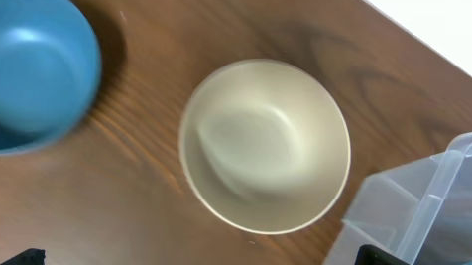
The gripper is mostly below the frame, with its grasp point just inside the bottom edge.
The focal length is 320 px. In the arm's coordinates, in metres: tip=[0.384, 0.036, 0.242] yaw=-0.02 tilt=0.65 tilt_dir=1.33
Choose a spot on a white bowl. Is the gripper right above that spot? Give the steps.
White bowl: at (265, 144)
Where the gripper would land: (153, 224)
Offset right in the image ≈ 0.125 m
Offset up in the image ≈ 0.090 m
Image right, in the arm's axes = (cos(yaw), sin(yaw)) = (cos(-0.02), sin(-0.02)) = (1.000, -0.020)
Image up, in the arm's axes = (-sin(yaw), cos(yaw)) = (0.020, 1.000)
Move = offset right · image right + offset up · image up = 0.125 · (1.000, -0.020) + 0.090 · (0.020, 1.000) = (0.127, 0.087) m
Goal = tip + move = (0.384, 0.036) + (0.127, 0.087) = (0.511, 0.123) m
Distance to move = √(0.127² + 0.087²) = 0.154 m
Lined up (within 0.02 m)? 0.154 ≥ 0.02, so no
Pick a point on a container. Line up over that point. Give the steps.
Container: at (427, 210)
Where the gripper would land: (153, 224)
Offset right in the image ≈ 0.203 m
Offset up in the image ≈ 0.016 m
Image right, in the arm's axes = (cos(yaw), sin(yaw)) = (cos(-0.02), sin(-0.02)) = (1.000, -0.020)
Image up, in the arm's axes = (-sin(yaw), cos(yaw)) = (0.020, 1.000)
Move = offset right · image right + offset up · image up = 0.203 · (1.000, -0.020) + 0.016 · (0.020, 1.000) = (0.203, 0.012) m
Goal = tip + move = (0.384, 0.036) + (0.203, 0.012) = (0.587, 0.048) m
Distance to move = √(0.203² + 0.012²) = 0.203 m
Lined up already (within 0.02 m)? 0.203 ≥ 0.02, so no
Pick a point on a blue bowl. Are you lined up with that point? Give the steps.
Blue bowl: at (3, 66)
Where the gripper would land: (153, 224)
Offset right in the image ≈ -0.166 m
Offset up in the image ≈ 0.165 m
Image right, in the arm's axes = (cos(yaw), sin(yaw)) = (cos(-0.02), sin(-0.02)) = (1.000, -0.020)
Image up, in the arm's axes = (-sin(yaw), cos(yaw)) = (0.020, 1.000)
Move = offset right · image right + offset up · image up = -0.166 · (1.000, -0.020) + 0.165 · (0.020, 1.000) = (-0.163, 0.168) m
Goal = tip + move = (0.384, 0.036) + (-0.163, 0.168) = (0.221, 0.204) m
Distance to move = √((-0.163)² + 0.168²) = 0.234 m
Lined up (within 0.02 m)? 0.234 ≥ 0.02, so no
